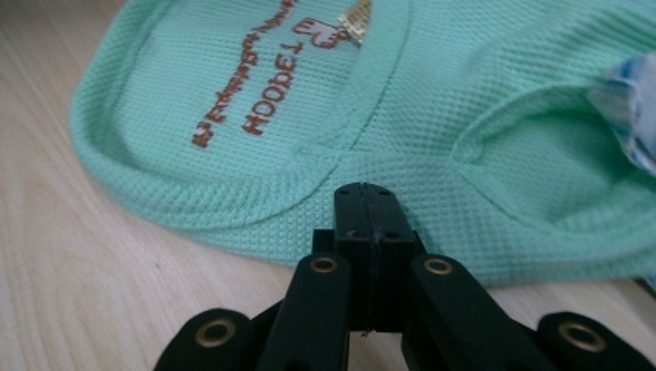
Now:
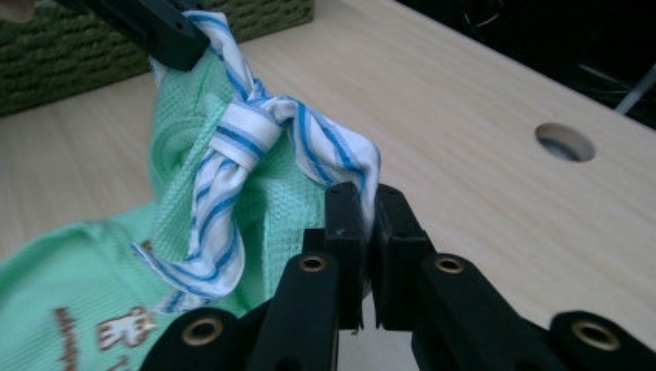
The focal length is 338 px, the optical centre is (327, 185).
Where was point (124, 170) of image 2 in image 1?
out of view
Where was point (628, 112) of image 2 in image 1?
out of view
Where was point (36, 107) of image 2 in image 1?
out of view
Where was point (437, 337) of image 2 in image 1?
on the gripper
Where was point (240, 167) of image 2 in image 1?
out of view
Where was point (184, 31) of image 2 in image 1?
out of view
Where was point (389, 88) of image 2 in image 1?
out of view
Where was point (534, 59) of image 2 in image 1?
out of view
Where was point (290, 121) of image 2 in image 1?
moved
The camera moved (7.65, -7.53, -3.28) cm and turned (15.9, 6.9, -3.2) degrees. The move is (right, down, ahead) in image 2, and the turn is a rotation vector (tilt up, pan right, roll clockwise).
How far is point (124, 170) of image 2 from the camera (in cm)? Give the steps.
In image 1: out of view, so can't triangulate
Depth ≈ 24.3 cm
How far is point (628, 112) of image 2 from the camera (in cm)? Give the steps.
In image 1: out of view, so can't triangulate
Depth ≈ 132.3 cm
